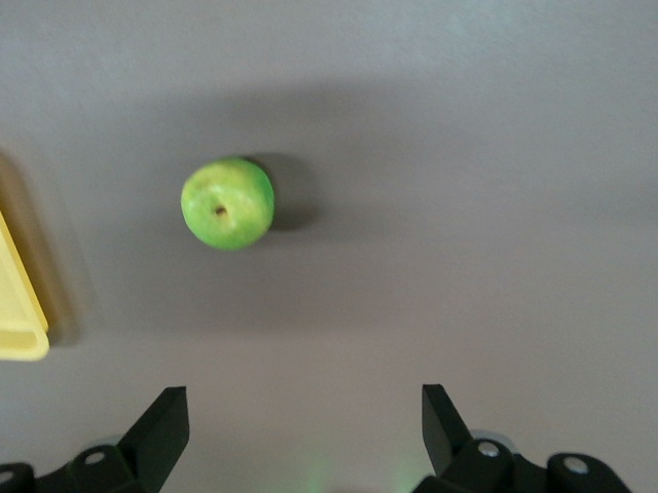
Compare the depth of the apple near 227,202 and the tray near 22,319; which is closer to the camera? The apple.
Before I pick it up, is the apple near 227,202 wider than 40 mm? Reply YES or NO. YES.
